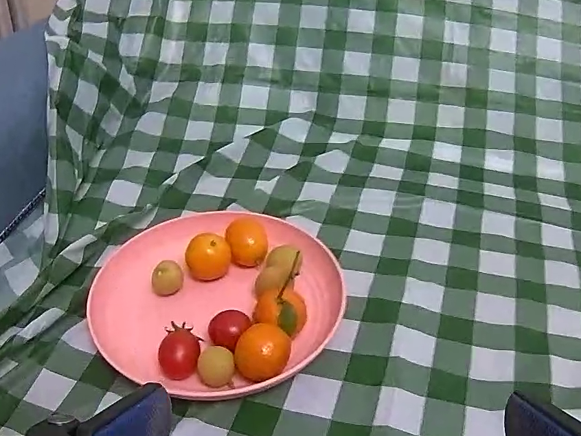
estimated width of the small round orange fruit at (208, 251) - 4 cm
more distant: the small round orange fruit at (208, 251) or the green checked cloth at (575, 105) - the green checked cloth
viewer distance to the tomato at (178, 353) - 33 cm
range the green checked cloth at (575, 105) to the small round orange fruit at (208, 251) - 47 cm
